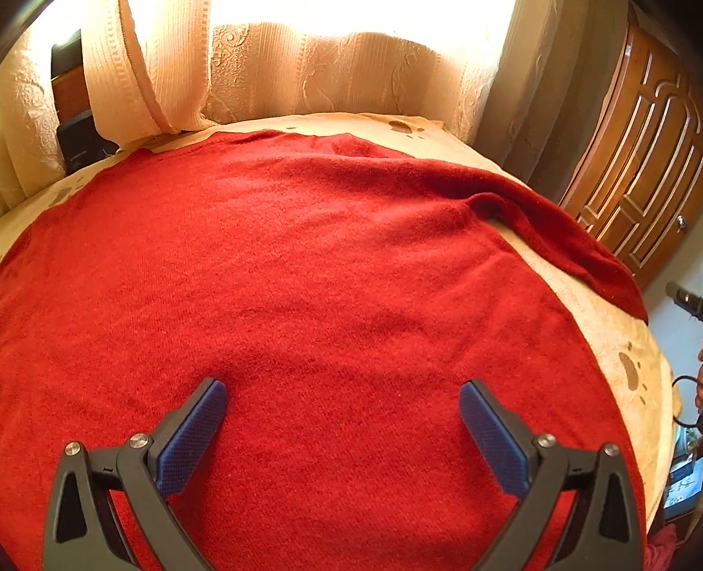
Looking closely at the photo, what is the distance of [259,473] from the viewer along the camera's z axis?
8.4cm

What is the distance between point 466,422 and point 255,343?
0.10 m

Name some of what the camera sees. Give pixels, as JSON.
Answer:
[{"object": "tan paw-print blanket", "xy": [628, 348]}]

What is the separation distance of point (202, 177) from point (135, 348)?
0.17 metres

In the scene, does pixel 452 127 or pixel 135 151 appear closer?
pixel 135 151

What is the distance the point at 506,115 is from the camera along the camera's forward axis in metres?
0.46

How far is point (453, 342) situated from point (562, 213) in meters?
0.21

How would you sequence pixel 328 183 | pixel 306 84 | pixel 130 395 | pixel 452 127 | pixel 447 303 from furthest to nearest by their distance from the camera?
pixel 452 127
pixel 306 84
pixel 328 183
pixel 447 303
pixel 130 395

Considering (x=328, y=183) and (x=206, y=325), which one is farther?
(x=328, y=183)

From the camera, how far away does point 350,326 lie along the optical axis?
5.29 inches

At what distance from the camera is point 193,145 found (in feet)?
0.82

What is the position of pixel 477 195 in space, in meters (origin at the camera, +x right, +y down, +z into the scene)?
(0.111, -0.080, 0.220)

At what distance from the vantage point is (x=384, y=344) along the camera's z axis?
131 millimetres

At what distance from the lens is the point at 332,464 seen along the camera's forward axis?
0.09 metres

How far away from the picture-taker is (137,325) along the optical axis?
11.2 cm

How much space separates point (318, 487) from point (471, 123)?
0.54 meters

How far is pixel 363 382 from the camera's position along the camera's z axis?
0.382 ft

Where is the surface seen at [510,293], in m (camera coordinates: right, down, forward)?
(0.110, 0.005, 0.171)
